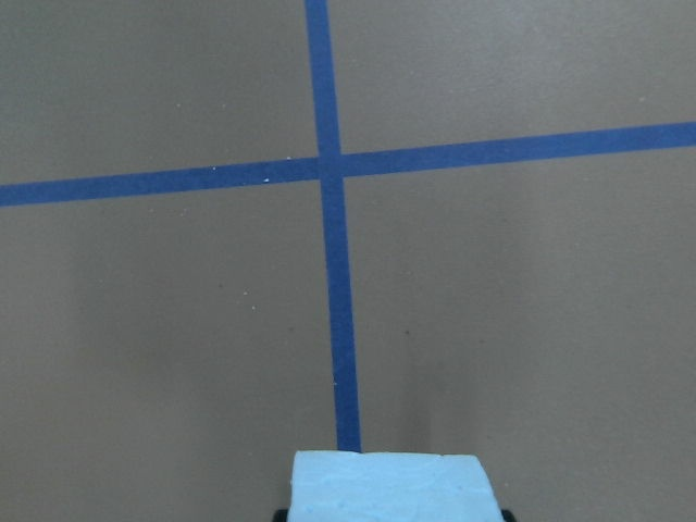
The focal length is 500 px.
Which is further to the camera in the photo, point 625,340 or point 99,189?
point 99,189

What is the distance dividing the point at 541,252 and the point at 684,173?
0.066 metres

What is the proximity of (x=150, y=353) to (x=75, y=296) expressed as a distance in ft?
0.142

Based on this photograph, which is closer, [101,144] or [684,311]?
[684,311]

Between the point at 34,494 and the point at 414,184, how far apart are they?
0.705ft

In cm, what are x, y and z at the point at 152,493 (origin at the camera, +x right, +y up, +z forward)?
(-8.4, -10.1, 21.6)

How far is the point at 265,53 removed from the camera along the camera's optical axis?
0.727 ft

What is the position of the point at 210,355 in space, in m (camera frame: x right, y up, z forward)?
(-0.060, -0.041, 0.217)

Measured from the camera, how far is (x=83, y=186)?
22.6 centimetres

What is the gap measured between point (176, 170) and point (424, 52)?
12.0 centimetres

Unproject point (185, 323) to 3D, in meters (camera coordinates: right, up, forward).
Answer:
(-0.071, -0.028, 0.218)

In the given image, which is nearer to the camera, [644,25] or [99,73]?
[644,25]

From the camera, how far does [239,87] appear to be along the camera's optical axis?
0.222 meters

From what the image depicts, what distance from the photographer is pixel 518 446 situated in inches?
8.01

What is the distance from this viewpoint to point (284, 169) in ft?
0.716

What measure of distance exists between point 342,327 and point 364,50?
0.120 metres

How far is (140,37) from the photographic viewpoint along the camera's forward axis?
22.7 centimetres

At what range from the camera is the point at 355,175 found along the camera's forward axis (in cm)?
21.5

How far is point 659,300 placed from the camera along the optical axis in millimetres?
202

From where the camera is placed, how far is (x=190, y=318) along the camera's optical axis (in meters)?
0.218

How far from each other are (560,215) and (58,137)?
0.734 feet
